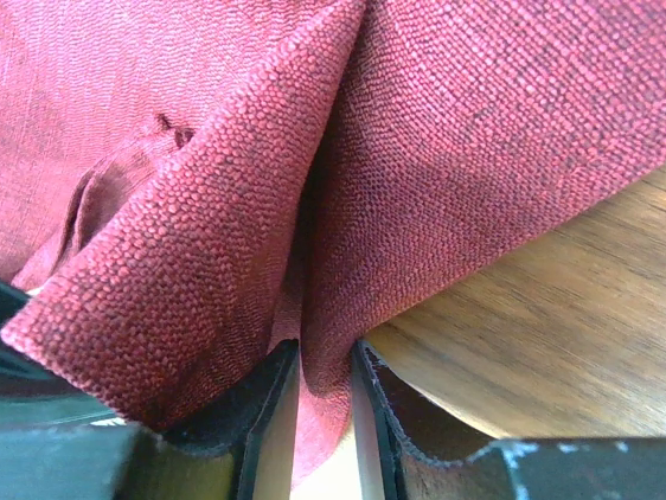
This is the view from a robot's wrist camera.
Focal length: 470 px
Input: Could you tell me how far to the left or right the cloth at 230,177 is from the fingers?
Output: Approximately 1.5 centimetres left.
